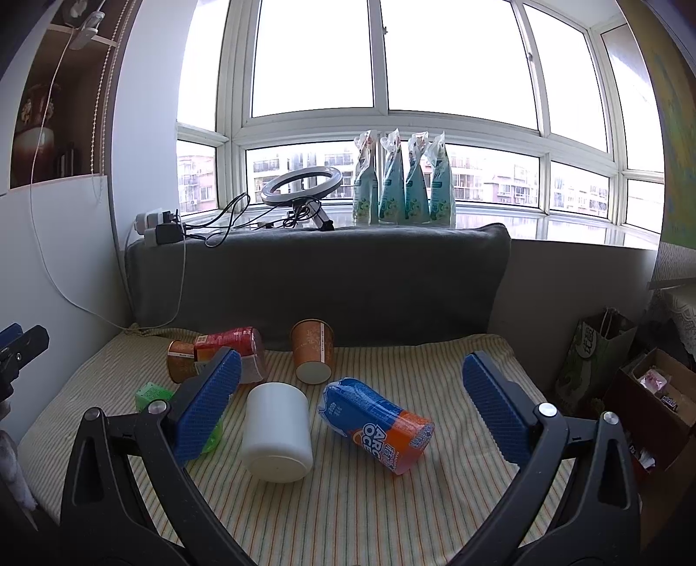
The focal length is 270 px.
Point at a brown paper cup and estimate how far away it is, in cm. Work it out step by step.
Pixel: (310, 337)
Opposite edges: (292, 352), (333, 351)
Size in the image = sqrt((333 - 292)^2 + (352 - 351)^2) = 41 px
True size: about 5.8 cm
Depth = focal length * true size / size in the image = 270 * 5.8 / 41 = 38.2 cm
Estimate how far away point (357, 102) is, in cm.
103.5
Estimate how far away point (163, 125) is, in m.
0.58
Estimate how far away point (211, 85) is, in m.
0.89
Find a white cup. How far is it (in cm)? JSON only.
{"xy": [276, 443], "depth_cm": 19.7}
